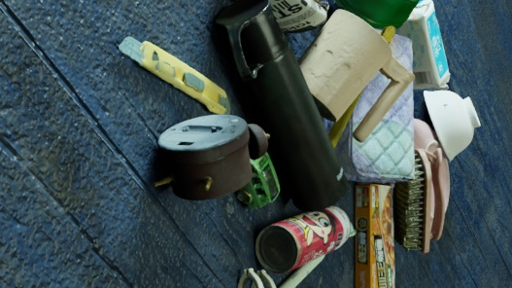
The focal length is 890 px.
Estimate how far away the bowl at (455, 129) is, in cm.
140.8
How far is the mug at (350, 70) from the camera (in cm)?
103.2
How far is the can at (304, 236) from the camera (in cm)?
99.6
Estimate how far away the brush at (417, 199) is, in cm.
124.2
